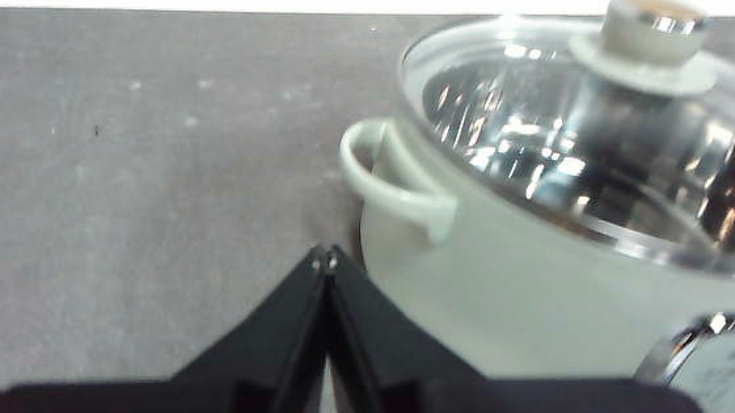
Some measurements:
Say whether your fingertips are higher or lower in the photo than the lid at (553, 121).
The fingertips are lower in the photo.

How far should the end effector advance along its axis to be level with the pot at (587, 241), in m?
Close to 0.087 meters.

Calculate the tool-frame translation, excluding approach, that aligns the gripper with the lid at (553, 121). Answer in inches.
It's 6.4 inches right and 2.4 inches down.

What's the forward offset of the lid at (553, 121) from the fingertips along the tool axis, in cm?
29.2 centimeters forward.

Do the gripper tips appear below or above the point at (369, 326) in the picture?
In the picture, the gripper tips are above the point at (369, 326).

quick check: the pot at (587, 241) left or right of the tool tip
Right, judging by the image.

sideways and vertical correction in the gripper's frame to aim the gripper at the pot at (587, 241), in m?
You'd move 0.101 meters right and 0.044 meters down.

